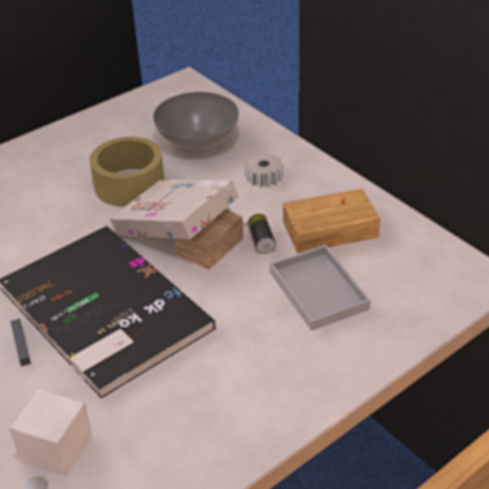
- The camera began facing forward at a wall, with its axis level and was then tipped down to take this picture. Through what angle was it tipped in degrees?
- 41°
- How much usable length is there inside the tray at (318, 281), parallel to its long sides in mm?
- 104 millimeters
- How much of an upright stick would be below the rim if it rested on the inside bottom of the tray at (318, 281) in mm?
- 12 millimeters
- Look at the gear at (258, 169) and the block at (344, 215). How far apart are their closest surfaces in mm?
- 75 millimeters
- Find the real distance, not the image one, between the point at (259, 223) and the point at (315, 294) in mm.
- 126 millimeters
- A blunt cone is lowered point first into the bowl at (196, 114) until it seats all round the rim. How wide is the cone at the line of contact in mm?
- 120 millimeters
